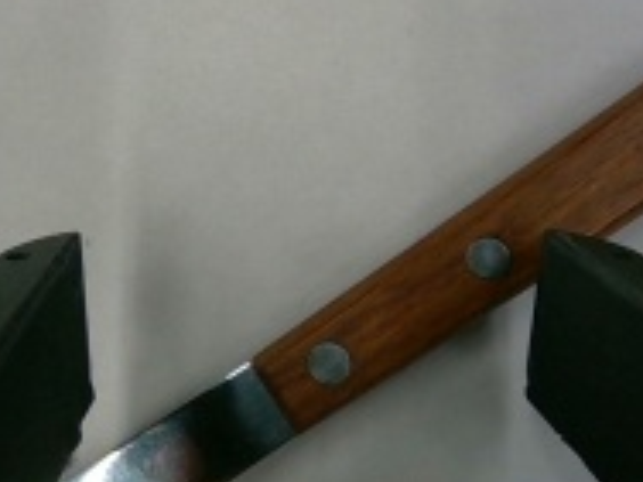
Question: For this image, determine the depth of the surface at <196, 333>. Give it in metres.
Answer: It's about 0.118 m away.

Question: What depth does the camera see the knife at pixel <555, 213> at (metres)?
Answer: Maybe 0.109 m.

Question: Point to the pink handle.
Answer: I can't see the pink handle here.

